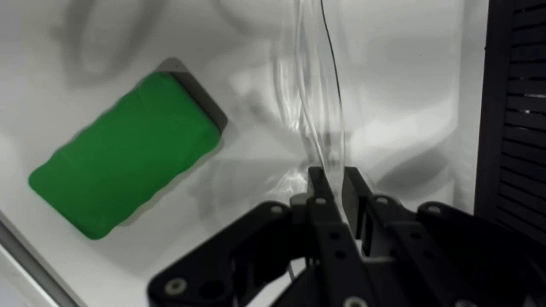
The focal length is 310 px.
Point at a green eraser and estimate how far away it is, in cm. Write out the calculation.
Position in the image: (146, 140)
Endpoints: (59, 212), (194, 101)
Size in the image = sqrt((194 - 59)^2 + (212 - 101)^2) = 175 px
Actual size ≈ 10.9 cm
Depth = focal length * actual size / size in the image = 310 * 10.9 / 175 = 19.3 cm
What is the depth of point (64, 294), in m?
0.216
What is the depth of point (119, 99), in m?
0.196
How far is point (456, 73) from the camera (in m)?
0.222
